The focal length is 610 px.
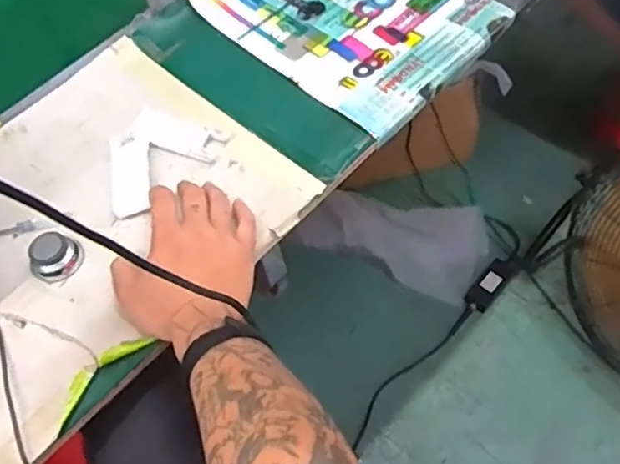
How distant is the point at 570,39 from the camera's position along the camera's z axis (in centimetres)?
146.2

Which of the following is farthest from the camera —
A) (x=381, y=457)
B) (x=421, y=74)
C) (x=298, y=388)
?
(x=381, y=457)

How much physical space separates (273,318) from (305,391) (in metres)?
0.981

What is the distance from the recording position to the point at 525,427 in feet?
3.930

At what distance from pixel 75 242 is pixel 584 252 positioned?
0.986 meters

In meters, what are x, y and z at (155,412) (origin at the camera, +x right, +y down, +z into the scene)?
(-0.139, 0.164, 0.546)

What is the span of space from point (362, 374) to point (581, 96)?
2.748 ft

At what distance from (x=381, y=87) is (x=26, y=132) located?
0.390 meters

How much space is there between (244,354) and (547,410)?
98.8 centimetres

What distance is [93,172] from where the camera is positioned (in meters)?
0.648

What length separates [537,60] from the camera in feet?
4.987

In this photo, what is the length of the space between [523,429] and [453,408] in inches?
5.70

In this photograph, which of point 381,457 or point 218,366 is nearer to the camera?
point 218,366

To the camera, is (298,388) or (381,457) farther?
(381,457)

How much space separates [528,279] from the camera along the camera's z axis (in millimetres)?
1340

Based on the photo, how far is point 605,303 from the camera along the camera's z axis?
1.153 metres

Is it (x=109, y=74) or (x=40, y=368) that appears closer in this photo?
(x=40, y=368)

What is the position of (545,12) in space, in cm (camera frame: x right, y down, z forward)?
(57.1, -52.7, 148.9)

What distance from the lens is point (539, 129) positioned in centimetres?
152.0

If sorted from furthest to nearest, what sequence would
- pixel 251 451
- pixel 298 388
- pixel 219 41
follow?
1. pixel 219 41
2. pixel 298 388
3. pixel 251 451

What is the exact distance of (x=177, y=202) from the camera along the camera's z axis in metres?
0.559

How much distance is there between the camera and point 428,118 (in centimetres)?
137.6

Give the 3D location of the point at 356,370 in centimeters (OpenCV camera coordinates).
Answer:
(10.3, 30.2, 130.1)
